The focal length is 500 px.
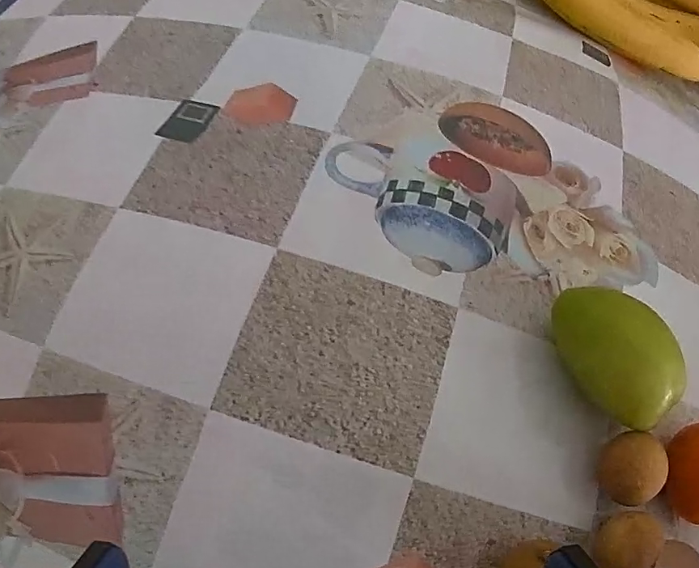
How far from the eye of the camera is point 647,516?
12.5 centimetres

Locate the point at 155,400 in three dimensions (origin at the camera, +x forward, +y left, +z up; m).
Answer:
(0.144, 0.061, -0.035)

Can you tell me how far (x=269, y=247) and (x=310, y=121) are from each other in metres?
0.07

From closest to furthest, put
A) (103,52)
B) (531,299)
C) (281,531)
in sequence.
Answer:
(281,531)
(531,299)
(103,52)

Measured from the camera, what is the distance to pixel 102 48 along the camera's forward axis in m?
0.22

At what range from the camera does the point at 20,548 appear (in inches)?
4.56

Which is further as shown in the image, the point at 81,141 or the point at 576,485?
the point at 81,141

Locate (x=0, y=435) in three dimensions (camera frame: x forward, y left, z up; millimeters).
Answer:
(132, 119, -44)

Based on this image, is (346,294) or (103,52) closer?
(346,294)

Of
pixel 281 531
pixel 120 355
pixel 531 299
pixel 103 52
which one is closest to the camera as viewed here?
pixel 281 531

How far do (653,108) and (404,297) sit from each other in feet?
0.70

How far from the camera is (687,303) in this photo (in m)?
0.19

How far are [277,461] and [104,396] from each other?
61 millimetres

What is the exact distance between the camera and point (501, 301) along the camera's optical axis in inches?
6.85

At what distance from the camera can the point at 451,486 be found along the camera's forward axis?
14.1 centimetres

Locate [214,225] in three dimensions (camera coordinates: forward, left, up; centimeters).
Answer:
(17.7, 4.8, 2.3)

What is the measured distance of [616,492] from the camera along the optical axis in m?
0.13

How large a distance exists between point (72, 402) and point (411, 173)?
150 millimetres

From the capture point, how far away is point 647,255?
0.19 metres

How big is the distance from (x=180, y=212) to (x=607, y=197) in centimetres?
18.2

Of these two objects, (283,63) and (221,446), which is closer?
(221,446)

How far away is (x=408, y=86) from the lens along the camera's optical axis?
0.727ft

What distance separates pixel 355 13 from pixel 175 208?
6.09 inches
